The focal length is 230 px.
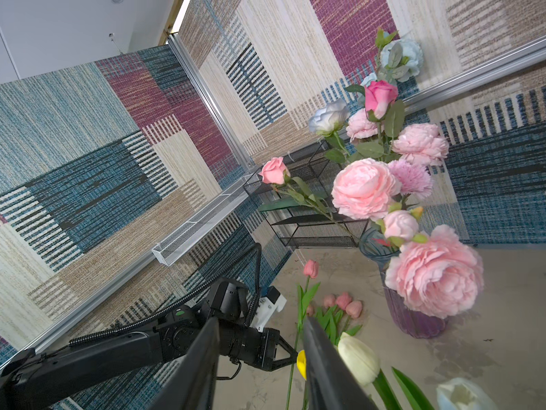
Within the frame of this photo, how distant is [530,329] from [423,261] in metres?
0.421

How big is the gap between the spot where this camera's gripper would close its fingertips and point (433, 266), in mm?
176

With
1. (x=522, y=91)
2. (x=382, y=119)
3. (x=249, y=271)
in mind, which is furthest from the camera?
(x=249, y=271)

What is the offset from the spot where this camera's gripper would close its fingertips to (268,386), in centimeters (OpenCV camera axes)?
(-0.9, 38.2, 49.4)

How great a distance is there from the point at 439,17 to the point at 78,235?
37.45 inches

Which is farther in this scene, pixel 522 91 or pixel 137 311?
pixel 137 311

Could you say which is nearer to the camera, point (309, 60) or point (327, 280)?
point (309, 60)

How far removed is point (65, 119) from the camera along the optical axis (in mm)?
613

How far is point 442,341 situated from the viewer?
0.481 meters

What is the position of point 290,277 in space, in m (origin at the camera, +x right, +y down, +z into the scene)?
(0.065, 0.264, 0.911)

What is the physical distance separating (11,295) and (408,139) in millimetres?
896

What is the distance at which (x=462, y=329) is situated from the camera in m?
0.481

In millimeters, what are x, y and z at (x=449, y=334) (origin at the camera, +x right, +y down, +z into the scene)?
(355, 244, 484)

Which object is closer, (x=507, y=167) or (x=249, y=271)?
(x=507, y=167)

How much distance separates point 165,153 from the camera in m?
0.785

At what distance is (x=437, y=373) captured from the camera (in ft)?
1.454

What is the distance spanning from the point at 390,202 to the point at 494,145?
1.408ft

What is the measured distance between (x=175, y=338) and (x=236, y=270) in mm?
533

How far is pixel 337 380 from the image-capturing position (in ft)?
0.213

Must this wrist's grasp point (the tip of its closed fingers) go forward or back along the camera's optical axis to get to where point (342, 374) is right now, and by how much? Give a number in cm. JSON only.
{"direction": "back", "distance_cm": 2.8}

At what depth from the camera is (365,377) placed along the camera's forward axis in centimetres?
22.1

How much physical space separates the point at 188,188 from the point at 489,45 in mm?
831

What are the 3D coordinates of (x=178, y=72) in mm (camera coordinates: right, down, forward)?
(-358, -468, 850)

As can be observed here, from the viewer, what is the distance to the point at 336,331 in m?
0.603

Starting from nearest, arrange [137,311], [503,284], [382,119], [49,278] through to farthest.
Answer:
1. [382,119]
2. [503,284]
3. [49,278]
4. [137,311]

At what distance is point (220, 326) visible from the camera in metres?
0.430

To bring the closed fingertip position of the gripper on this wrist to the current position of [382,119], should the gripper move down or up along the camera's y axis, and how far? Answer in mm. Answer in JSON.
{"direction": "up", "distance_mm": 181}
